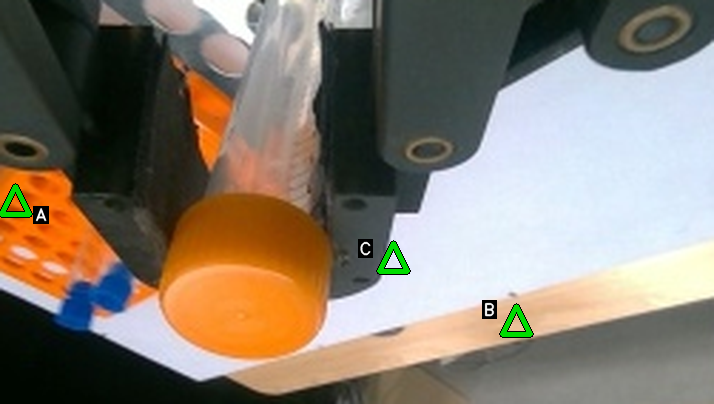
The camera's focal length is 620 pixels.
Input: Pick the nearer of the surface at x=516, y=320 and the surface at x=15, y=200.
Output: the surface at x=15, y=200
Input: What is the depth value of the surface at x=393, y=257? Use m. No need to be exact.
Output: 0.44 m
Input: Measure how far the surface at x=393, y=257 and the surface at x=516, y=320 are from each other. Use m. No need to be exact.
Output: 0.15 m
